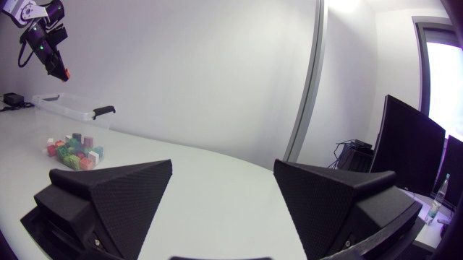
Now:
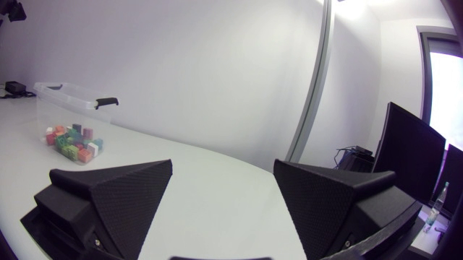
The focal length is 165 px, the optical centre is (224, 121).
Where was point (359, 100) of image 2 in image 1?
[356, 93]
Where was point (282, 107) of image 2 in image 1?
[279, 104]
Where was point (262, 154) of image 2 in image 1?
[261, 152]
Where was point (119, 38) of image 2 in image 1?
[114, 45]
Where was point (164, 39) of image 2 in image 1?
[158, 43]
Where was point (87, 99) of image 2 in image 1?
[85, 110]
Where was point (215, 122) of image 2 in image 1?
[212, 123]
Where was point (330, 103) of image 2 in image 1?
[327, 98]
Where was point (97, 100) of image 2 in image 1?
[94, 110]
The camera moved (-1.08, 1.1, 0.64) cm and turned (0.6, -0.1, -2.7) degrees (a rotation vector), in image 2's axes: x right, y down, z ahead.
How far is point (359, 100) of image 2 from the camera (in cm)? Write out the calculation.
In image 1: (356, 93)
Lens distortion: too large to triangulate
Depth by eye ≈ 109.4 cm
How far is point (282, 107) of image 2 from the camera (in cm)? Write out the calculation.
In image 1: (279, 104)
Lens distortion: small
Without the rotation = (279, 104) rotated by (-0.6, 0.1, 2.7) degrees = (280, 108)
Shift in x = 280 − 282 = -2 px, too small to triangulate
Depth by eye ≈ 90.5 cm
